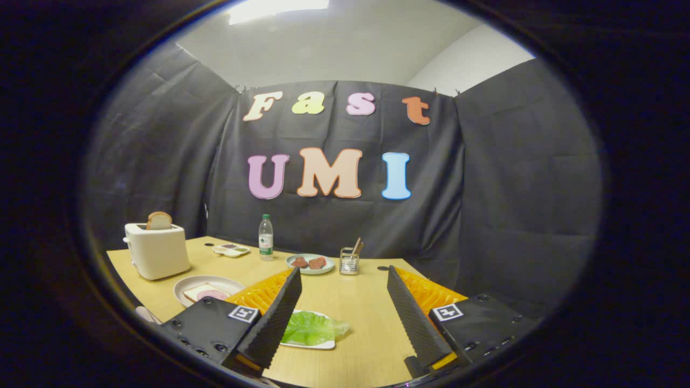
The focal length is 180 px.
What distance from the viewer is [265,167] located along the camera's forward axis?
103.9cm

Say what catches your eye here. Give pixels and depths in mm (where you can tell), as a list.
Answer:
- cream toaster (158, 250)
- small flat dish (230, 249): 713 mm
- small white tray (323, 345)
- round plate (186, 285)
- water bottle (265, 237)
- wooden table (356, 312): 378 mm

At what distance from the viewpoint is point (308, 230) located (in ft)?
3.310

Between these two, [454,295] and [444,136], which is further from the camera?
[444,136]

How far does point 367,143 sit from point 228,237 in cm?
118.7

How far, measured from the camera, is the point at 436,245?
93.7 centimetres

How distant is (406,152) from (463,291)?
1.059 metres

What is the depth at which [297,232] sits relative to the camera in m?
1.010

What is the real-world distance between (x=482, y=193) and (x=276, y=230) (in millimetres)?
1265

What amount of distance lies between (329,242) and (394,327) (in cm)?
73.8

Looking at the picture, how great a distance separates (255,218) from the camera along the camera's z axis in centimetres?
102.0

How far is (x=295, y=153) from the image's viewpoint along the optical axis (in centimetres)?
103.5

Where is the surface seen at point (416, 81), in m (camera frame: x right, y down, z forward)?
(0.921, -1.893, 1.768)

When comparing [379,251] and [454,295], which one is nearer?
[454,295]

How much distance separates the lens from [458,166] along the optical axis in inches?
38.49

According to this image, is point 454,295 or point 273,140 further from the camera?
point 273,140

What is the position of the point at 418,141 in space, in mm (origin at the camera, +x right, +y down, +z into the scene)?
(445, -440, 1035)

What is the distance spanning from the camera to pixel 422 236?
95.1 cm
